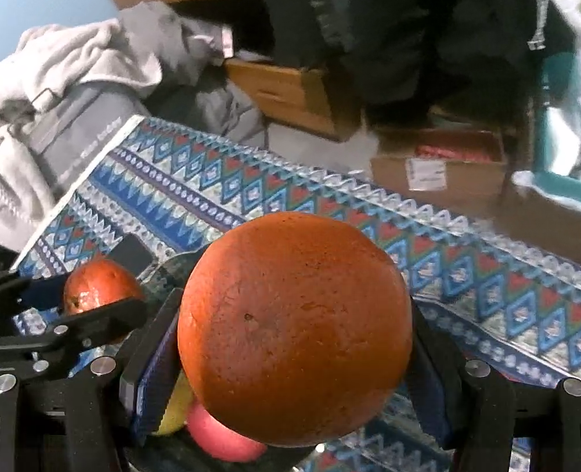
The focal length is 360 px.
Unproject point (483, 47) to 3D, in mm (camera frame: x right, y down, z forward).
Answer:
(288, -272, 422)

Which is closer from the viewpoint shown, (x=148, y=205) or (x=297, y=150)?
(x=148, y=205)

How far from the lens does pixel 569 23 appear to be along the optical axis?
0.836ft

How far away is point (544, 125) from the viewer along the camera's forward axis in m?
0.36

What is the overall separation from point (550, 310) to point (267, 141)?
34.53 inches

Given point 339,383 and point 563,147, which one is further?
point 563,147

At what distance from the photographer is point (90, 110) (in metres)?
0.53

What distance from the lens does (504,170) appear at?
575mm

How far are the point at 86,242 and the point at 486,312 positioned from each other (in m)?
0.51

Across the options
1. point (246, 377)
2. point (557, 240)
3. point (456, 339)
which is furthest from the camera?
point (557, 240)

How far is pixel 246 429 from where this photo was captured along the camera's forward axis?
0.08m

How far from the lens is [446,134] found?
0.68 meters

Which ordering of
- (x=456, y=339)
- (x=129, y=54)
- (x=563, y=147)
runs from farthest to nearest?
(x=129, y=54) > (x=563, y=147) > (x=456, y=339)

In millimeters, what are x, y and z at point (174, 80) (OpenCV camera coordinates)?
(-275, -363, 759)

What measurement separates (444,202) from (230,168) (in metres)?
0.44

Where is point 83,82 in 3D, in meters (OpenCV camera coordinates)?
(-0.351, -0.251, 0.492)

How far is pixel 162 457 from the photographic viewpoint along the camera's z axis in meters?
0.28

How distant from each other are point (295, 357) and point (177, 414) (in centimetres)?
24.5

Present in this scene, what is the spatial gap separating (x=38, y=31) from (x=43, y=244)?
19.24 inches

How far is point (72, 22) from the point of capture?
852mm

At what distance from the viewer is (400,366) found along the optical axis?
0.08m

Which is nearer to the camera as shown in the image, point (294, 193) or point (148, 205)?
point (294, 193)

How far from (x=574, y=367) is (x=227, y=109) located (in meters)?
0.92
